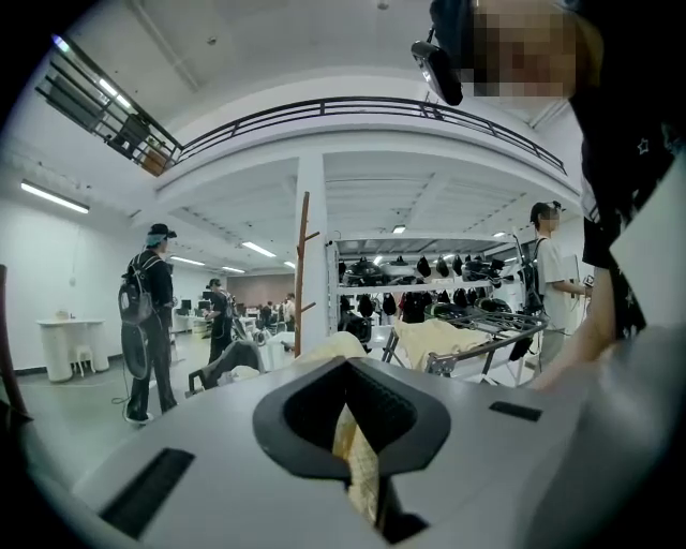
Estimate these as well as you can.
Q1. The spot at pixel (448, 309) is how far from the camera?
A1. Looks like 130cm.

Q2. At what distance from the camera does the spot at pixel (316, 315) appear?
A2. It's roughly 112cm from the lens.

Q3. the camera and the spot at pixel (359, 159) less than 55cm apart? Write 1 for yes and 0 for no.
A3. 0

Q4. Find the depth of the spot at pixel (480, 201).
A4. It's about 228cm away.

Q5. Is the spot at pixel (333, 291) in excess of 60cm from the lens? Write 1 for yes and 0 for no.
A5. 1

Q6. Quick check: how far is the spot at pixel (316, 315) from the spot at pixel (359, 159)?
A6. It's about 148cm.

